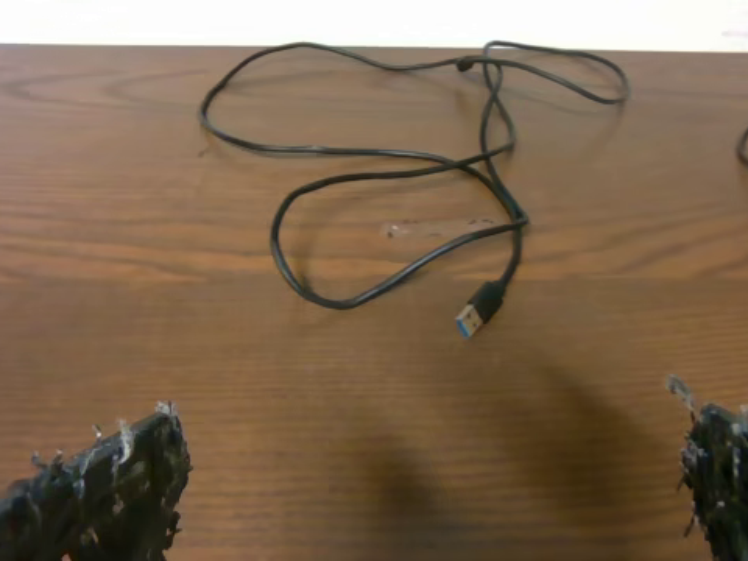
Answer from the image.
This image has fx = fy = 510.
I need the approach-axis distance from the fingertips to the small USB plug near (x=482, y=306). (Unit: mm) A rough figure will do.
about 162 mm
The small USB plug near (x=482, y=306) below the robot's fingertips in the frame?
no
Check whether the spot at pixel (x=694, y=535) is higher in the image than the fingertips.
no
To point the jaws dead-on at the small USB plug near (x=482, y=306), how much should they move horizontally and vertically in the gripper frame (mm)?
29 mm right, then 52 mm down
